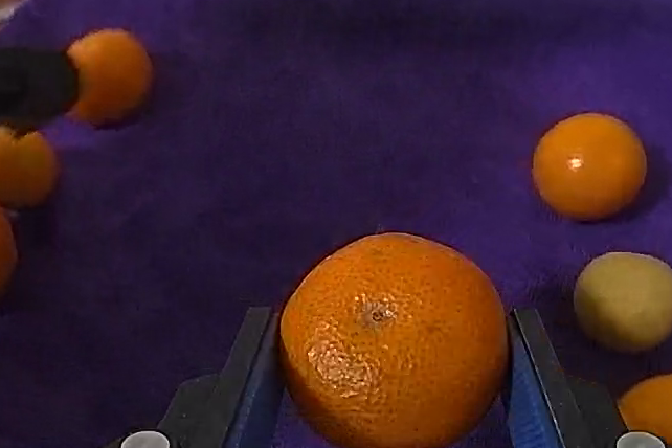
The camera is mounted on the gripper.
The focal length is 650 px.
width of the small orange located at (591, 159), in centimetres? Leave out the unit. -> 3.3
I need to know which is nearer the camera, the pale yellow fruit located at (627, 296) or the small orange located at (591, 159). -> pale yellow fruit
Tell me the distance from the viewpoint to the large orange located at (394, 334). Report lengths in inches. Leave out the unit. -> 4.1
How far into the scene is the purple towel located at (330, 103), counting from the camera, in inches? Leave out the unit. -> 9.3
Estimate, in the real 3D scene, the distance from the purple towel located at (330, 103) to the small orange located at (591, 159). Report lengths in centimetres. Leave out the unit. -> 10.2
